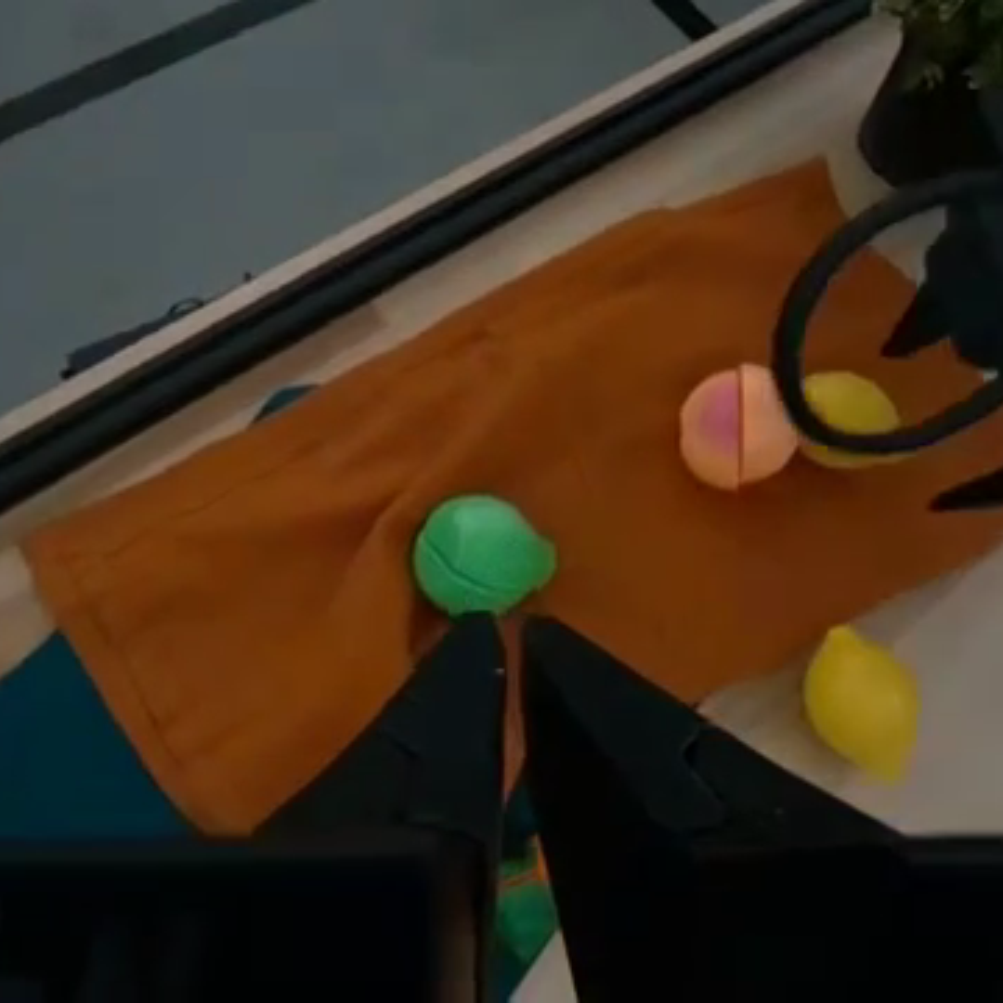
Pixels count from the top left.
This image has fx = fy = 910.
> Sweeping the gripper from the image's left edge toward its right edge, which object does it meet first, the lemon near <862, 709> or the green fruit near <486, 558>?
the green fruit
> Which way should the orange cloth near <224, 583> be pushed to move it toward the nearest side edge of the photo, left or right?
left
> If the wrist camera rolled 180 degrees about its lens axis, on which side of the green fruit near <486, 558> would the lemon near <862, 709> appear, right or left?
left
